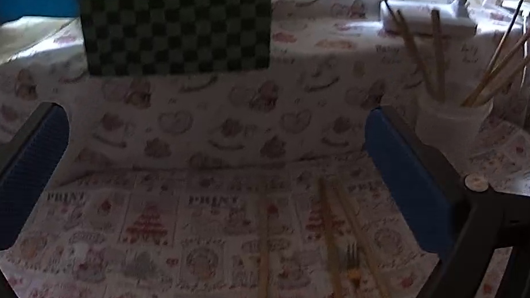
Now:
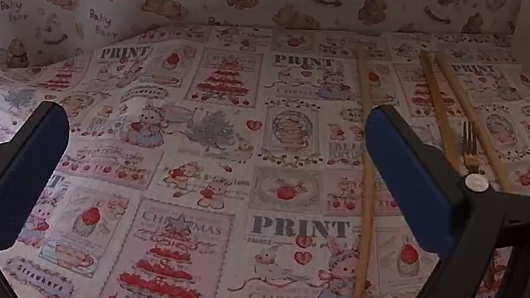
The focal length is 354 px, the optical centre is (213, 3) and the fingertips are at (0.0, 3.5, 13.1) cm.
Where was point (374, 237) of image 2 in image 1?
out of view
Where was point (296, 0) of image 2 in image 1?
[203, 148]
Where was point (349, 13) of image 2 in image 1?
[252, 153]
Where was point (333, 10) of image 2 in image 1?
[237, 152]
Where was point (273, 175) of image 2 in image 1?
out of view
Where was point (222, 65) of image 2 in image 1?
[145, 209]
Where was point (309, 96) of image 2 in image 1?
[217, 233]
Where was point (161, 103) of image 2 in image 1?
[99, 247]
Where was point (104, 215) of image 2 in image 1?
out of view
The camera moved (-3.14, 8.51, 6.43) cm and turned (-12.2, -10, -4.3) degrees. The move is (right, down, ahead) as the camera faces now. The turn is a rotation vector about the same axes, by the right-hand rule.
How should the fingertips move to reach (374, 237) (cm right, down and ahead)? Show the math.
Match in image 1: out of view, so can't triangulate
Depth ≈ 14.4 cm
Right of the camera ≈ 8.6 cm
Down from the camera ≈ 12.6 cm
From the fingertips = (right, down, depth) - fingertips = (8.6, 12.6, 14.4) - (0.0, 3.5, 13.1) = (8.6, 9.1, 1.3) cm
If I closed now, would that point be between the fingertips? no
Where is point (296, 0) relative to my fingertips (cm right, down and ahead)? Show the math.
Match in image 1: (203, 148)
Lens distortion: too large to triangulate
Depth ≈ 33.0 cm
Right of the camera = (x - centre x) × depth / focal length = (296 - 213) × 33.0 / 354 = 7.7 cm
Down from the camera = (y - centre y) × depth / focal length = (0 - 3) × 33.0 / 354 = -0.3 cm
From the fingertips = (right, down, depth) - fingertips = (7.7, -0.3, 33.0) - (0.0, 3.5, 13.1) = (7.7, -3.8, 19.9) cm
If I closed now, would that point be between the fingertips? no
